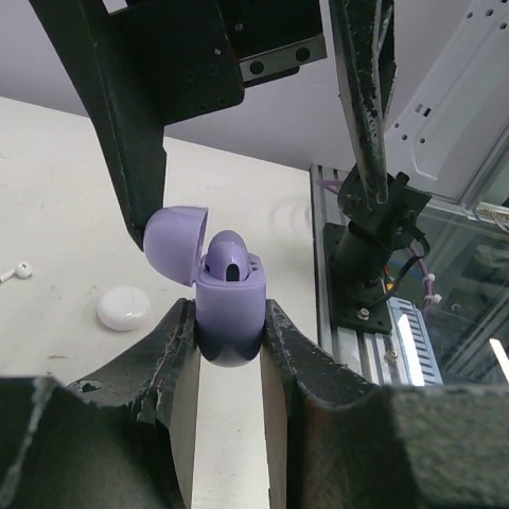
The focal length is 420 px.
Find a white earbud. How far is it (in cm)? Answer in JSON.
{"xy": [23, 270], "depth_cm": 40.8}
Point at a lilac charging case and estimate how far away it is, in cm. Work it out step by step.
Location: (226, 276)
Edge pixels: (173, 207), (257, 352)
Span in pixels = √((257 − 173)² + (352 − 207)²) = 168 px
True span ≈ 4.9 cm
Depth = focal length × true span ÷ span in pixels = 420 × 4.9 ÷ 168 = 12.2 cm
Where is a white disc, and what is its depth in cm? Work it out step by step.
Location: (125, 304)
Edge pixels: (98, 309), (148, 309)
Span in pixels = 148 − 98 = 50 px
True span ≈ 4.6 cm
Depth = focal length × true span ÷ span in pixels = 420 × 4.6 ÷ 50 = 38.6 cm
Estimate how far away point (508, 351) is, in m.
0.478
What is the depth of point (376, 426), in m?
0.037
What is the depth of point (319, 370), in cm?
8.4
